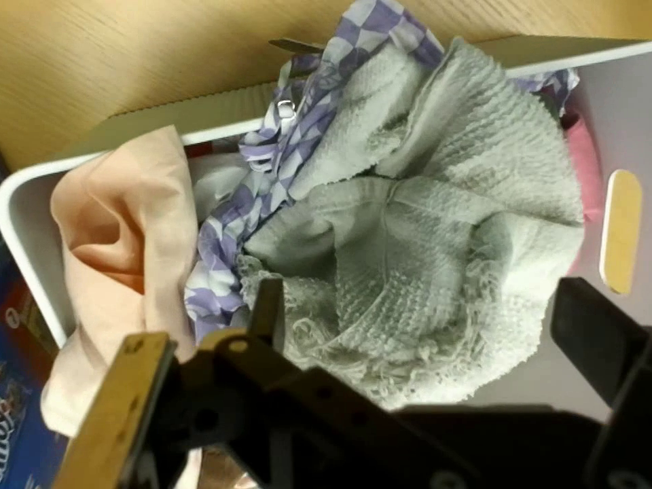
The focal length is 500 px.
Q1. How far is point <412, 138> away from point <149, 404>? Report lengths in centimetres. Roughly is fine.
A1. 18 cm

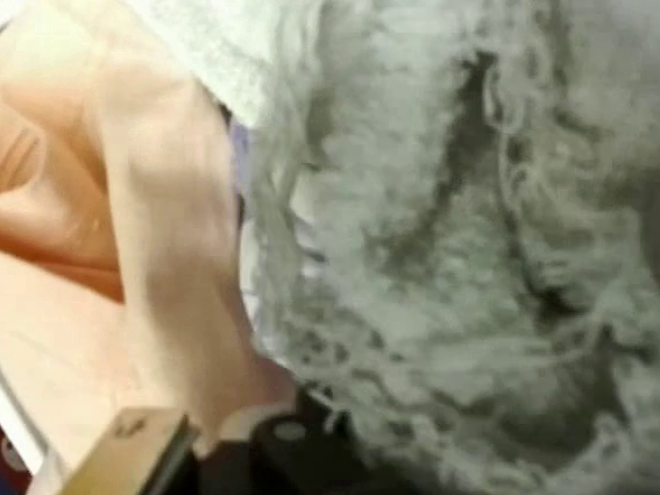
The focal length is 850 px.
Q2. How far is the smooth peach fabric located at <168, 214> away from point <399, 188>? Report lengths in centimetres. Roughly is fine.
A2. 7 cm

